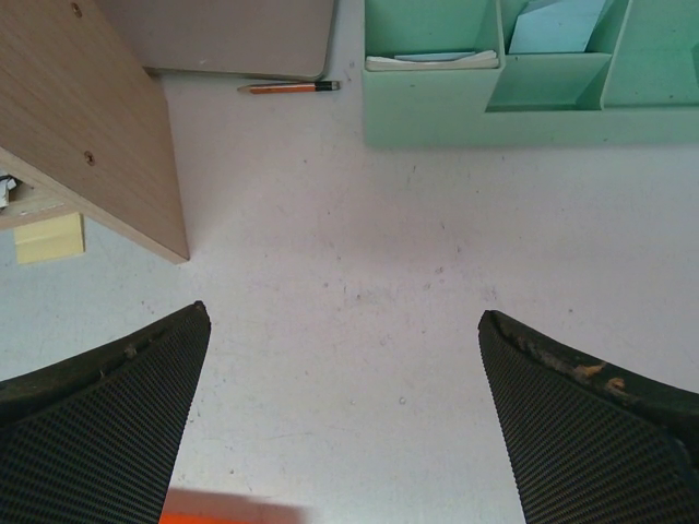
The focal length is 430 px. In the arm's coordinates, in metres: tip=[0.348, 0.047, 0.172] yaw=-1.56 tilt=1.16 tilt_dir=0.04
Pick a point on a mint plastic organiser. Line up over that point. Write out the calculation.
Mint plastic organiser: pixel (481, 110)
Spot straight below the gripper: (359, 355)
Gap right in the picture ~ 0.084 m
Gap up in the picture ~ 0.157 m
Picture right, in the arm's axes = (cos(yaw), sin(yaw)) = (cos(-1.56), sin(-1.56)) = (0.011, -1.000)
Picture up, in the arm's axes = (-sin(yaw), cos(yaw)) = (1.000, 0.011)
Move = gap right * picture right + gap up * picture up = 0.084 * (0.011, -1.000) + 0.157 * (1.000, 0.011) = (0.158, -0.082) m
Target = tip + move = (0.348, 0.047) + (0.158, -0.082) = (0.506, -0.035) m
Distance to move = sqrt(0.158**2 + (-0.082)**2) = 0.178 m
Lined up already (within 0.02 m)? 0.178 >= 0.02, so no
